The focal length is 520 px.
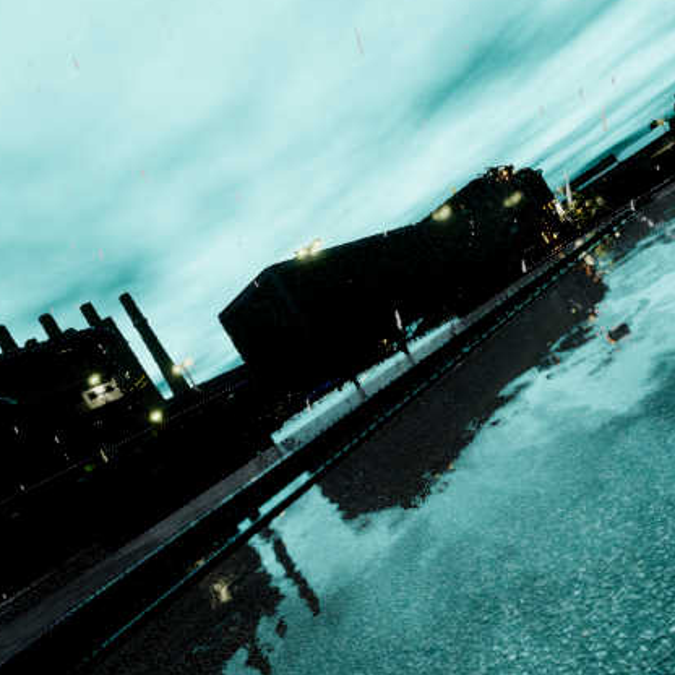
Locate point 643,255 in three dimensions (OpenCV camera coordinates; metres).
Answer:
(3.70, -0.93, 6.82)

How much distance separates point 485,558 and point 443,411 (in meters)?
2.75

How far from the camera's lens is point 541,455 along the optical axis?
2.05 m

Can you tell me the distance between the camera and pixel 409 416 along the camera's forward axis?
16.3 ft

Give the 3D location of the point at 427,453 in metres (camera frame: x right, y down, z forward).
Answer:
(0.54, 0.72, 3.12)

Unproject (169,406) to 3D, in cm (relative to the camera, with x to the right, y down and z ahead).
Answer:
(-1196, 505, 3564)

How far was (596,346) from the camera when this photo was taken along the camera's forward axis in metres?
3.38

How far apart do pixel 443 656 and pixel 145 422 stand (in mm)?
35587

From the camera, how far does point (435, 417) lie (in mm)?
4114

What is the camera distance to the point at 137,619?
283cm

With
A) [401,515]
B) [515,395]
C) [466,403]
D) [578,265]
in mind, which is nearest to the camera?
[401,515]

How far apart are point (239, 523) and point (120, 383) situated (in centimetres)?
4227

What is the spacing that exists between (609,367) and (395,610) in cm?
187

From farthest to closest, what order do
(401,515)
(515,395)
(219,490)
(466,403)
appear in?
(219,490), (466,403), (515,395), (401,515)

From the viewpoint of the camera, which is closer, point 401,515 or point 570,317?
point 401,515

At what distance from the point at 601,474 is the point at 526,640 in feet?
2.40

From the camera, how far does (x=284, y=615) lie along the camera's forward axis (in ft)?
6.09

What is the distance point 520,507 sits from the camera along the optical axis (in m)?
1.69

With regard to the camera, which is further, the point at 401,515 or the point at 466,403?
the point at 466,403

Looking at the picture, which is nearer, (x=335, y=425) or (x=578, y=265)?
(x=335, y=425)

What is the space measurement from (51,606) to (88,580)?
0.39 metres

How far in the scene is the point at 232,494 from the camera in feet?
13.9

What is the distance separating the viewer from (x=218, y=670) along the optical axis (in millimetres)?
1689
